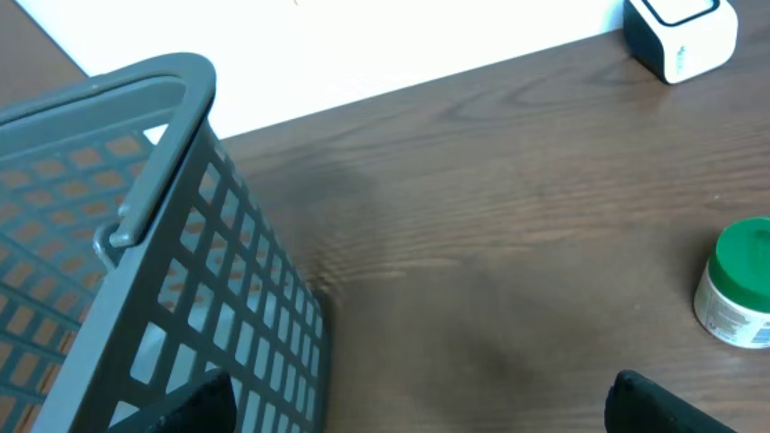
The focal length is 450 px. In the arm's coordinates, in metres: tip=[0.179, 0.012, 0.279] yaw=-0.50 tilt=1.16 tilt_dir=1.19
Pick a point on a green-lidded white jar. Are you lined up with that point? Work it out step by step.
Green-lidded white jar: at (767, 274)
Spot straight below the gripper: below the picture
Error right in the picture ≈ 0.186 m
Error up in the picture ≈ 0.133 m
Picture right, in the arm's axes = (cos(yaw), sin(yaw)) = (cos(-0.50), sin(-0.50)) = (0.878, -0.479)
Picture up, in the arm's axes = (-sin(yaw), cos(yaw)) = (0.479, 0.878)
Move = error right × picture right + error up × picture up = 0.186 × (0.878, -0.479) + 0.133 × (0.479, 0.878) = (0.227, 0.028) m
New position = tip + move = (0.179, 0.012) + (0.227, 0.028) = (0.406, 0.040) m
Distance to move = √(0.227² + 0.028²) = 0.229 m
Lined up (within 0.02 m)? 0.229 ≥ 0.02, so no
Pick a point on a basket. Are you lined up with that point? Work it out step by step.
Basket: at (91, 140)
Spot straight below the gripper: below the picture
Error right in the picture ≈ -0.263 m
Error up in the picture ≈ 0.230 m
Picture right, in the arm's axes = (cos(yaw), sin(yaw)) = (cos(-0.50), sin(-0.50)) = (0.878, -0.479)
Picture up, in the arm's axes = (-sin(yaw), cos(yaw)) = (0.479, 0.878)
Move = error right × picture right + error up × picture up = -0.263 × (0.878, -0.479) + 0.230 × (0.479, 0.878) = (-0.121, 0.328) m
New position = tip + move = (0.179, 0.012) + (-0.121, 0.328) = (0.058, 0.340) m
Distance to move = √((-0.121)² + 0.328²) = 0.350 m
Lined up (within 0.02 m)? 0.350 ≥ 0.02, so no
